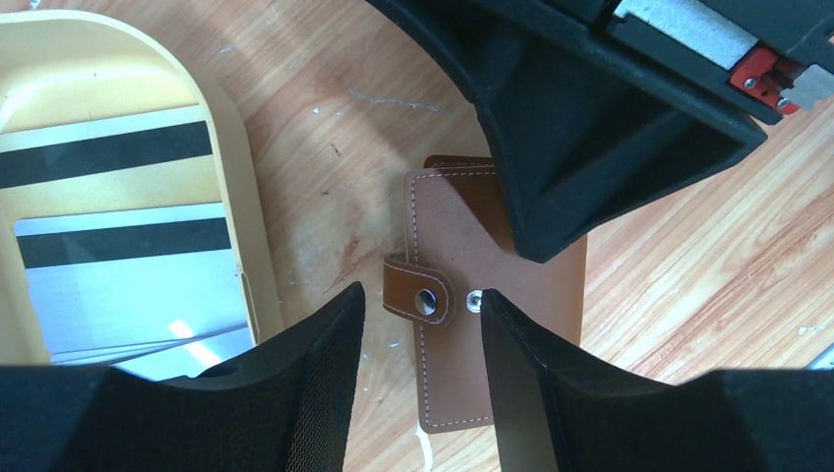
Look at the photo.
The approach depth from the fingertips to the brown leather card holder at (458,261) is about 17 millimetres.
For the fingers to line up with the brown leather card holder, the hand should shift 14 millimetres to the right.
